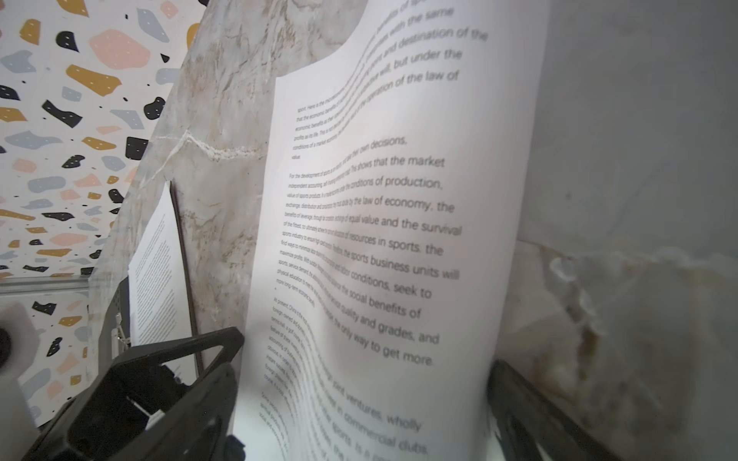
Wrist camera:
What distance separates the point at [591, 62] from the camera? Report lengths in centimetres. 8.6
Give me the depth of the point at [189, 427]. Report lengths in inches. 2.7
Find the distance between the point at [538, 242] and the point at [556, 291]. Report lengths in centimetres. 1.6
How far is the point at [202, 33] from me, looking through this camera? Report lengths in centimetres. 32.0
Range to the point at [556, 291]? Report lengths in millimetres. 87
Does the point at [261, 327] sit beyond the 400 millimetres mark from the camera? no
